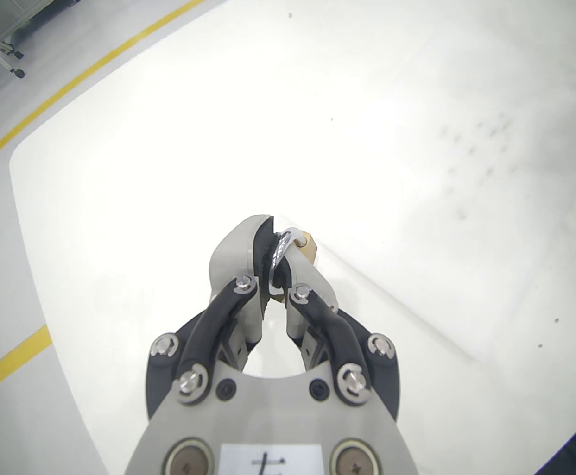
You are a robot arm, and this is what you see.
Q1. The point at (241,142) is how far from the camera? Roughly is fine. Reply in plain English.
A1. Approximately 9 in.

Q2. What's the depth of the point at (263,153) in this frame? Roughly is fine. Reply in plain English.
A2. Looks like 9 in.

Q3. How far away does the point at (341,103) sit from the point where this was shot? Roughly is fine. Reply in plain English.
A3. Maybe 9 in.

Q4. What is the depth value of the point at (276,178)? Roughly is fine. Reply in plain English.
A4. That's 8 in.

Q5. How far is the point at (276,178) from the point at (341,103)? Roughly is fine. Reply in plain English.
A5. Around 4 in.

Q6. How far apart are the point at (241,142) and the point at (483,76) in real space, point to point? Roughly is fine. Reply in plain English.
A6. They're about 10 in apart.

Q7. In this photo, does the point at (40,133) lie less than 5 in from the point the shot was taken from?
A7. No.

